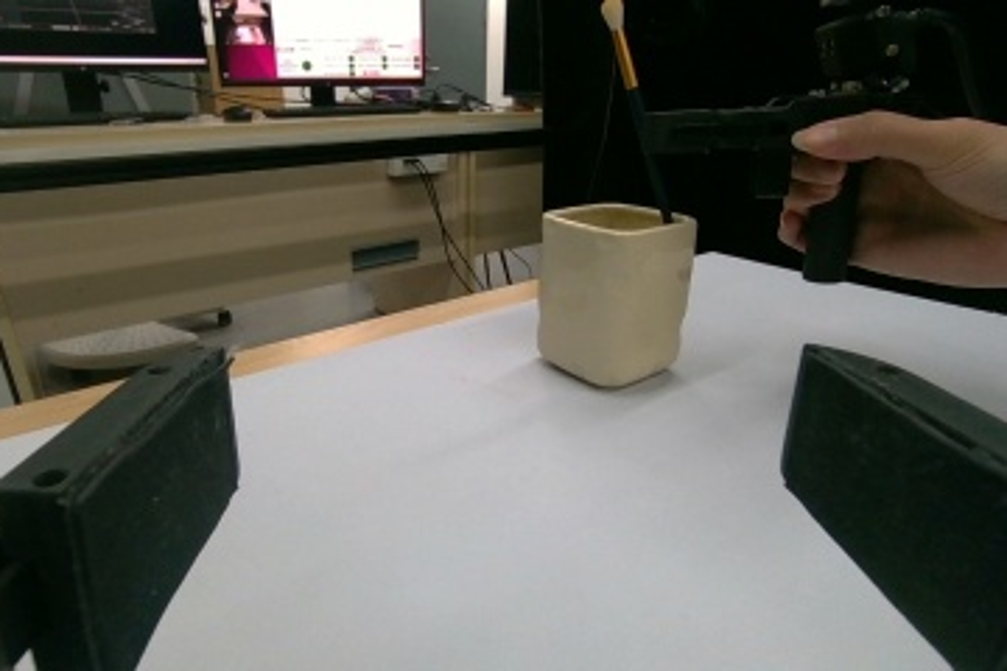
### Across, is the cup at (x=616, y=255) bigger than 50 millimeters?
yes

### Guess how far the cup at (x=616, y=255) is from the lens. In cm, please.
roughly 36.2 centimeters

